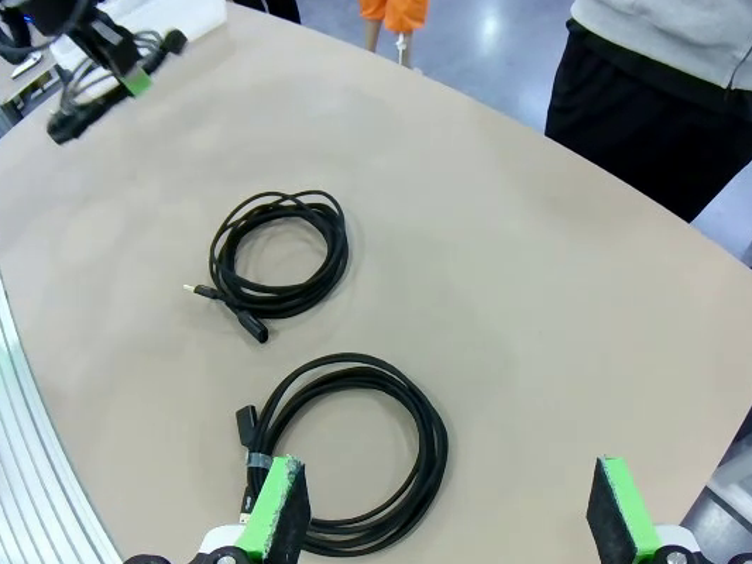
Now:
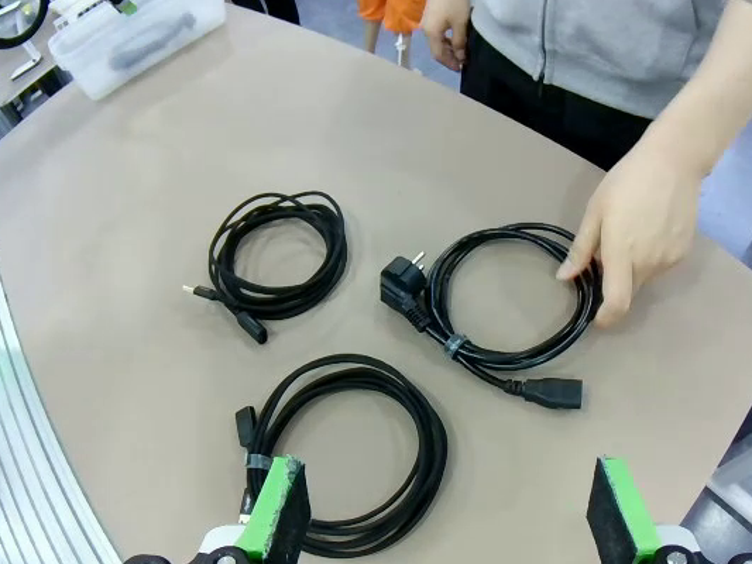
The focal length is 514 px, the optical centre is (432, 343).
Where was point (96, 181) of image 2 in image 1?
[97, 179]
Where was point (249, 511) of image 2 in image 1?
[249, 510]
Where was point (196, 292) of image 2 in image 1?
[197, 291]
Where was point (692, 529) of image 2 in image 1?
[691, 529]
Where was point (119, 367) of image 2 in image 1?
[119, 365]
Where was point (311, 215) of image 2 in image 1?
[311, 214]
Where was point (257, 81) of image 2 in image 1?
[258, 80]
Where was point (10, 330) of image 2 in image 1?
[10, 328]
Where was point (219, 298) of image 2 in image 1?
[220, 297]
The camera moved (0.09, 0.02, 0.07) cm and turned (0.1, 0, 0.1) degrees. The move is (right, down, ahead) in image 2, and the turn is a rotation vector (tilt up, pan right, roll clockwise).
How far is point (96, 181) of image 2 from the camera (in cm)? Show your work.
Same point in image 1: (97, 179)
Lens distortion: too large to triangulate
Depth: about 57.4 cm
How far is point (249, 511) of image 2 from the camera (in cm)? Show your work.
Same point in image 1: (249, 510)
Lens distortion: too large to triangulate
Depth: about 36.0 cm
